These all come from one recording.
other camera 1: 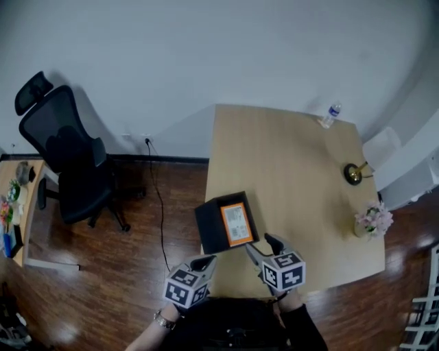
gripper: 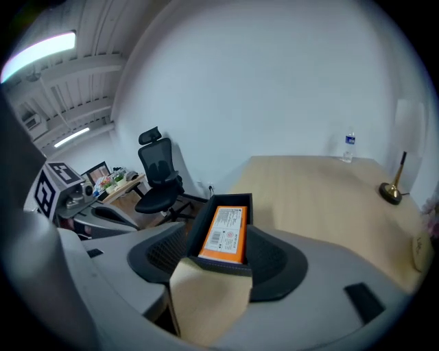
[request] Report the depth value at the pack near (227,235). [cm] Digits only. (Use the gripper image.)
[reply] 20.1
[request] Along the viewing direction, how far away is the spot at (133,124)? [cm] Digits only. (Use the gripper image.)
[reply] 150.7
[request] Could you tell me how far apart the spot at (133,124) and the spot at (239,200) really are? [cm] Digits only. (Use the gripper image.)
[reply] 232.0
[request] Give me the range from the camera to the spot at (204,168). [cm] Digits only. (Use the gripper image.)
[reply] 114.3
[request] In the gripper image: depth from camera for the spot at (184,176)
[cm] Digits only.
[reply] 138.7
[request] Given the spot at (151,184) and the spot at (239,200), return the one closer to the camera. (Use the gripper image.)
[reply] spot at (239,200)
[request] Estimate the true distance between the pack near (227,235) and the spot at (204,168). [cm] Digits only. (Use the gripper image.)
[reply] 97.9
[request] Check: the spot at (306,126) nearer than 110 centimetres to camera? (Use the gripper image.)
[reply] yes
